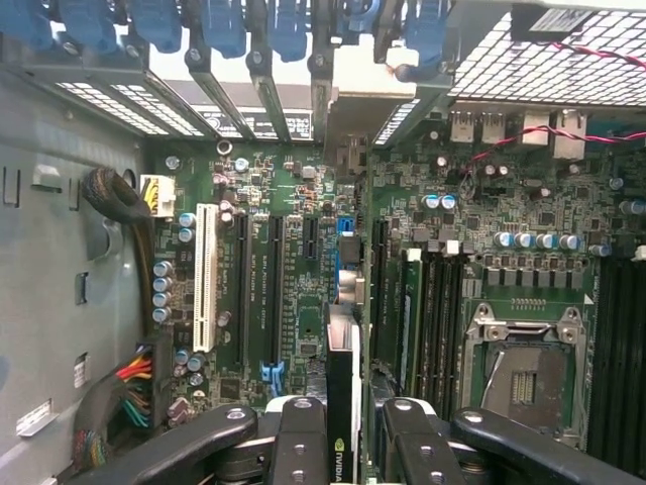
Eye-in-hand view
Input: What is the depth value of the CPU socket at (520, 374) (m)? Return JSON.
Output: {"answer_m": 0.25}
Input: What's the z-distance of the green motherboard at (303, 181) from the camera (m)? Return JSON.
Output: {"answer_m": 0.24}
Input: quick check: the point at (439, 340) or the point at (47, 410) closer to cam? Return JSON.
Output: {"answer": "point at (47, 410)"}
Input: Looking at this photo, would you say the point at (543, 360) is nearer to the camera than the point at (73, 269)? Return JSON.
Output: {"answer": false}
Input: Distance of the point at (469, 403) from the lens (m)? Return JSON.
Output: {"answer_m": 0.25}
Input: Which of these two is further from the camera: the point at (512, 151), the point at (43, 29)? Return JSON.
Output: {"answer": "point at (512, 151)"}
